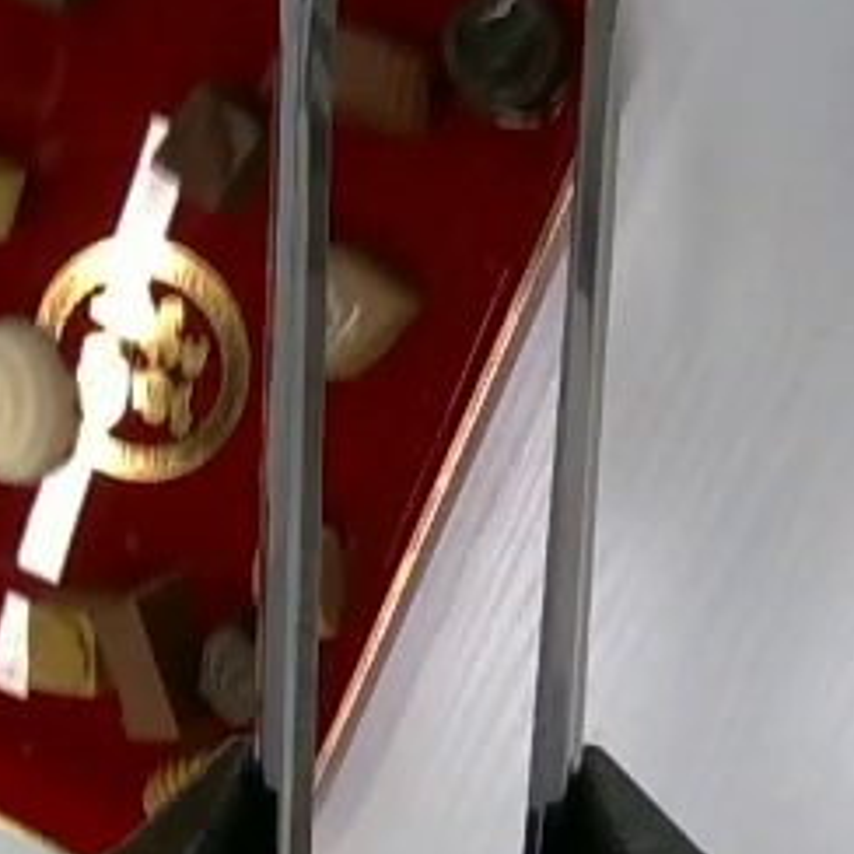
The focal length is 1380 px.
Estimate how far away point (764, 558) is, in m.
0.308
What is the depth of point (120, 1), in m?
0.304
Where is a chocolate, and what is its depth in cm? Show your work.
Pixel: (211, 148)
Opposite edges: (189, 200), (239, 100)
Size in pixels = √((239 − 189)² + (200 − 100)²) = 112 px
Physical size ≈ 2.4 cm
Distance = focal length × physical size / size in pixels = 1380 × 2.4 / 112 = 29.6 cm
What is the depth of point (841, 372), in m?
0.295
